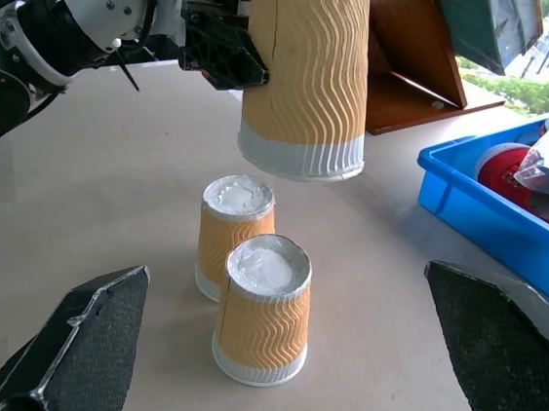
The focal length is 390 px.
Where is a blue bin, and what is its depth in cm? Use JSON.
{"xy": [520, 239], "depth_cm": 34.0}
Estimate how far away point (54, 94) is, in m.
0.344
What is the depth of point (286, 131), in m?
0.207
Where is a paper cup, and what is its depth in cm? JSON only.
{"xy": [259, 345], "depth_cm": 24.4}
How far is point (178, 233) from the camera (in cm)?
37.8
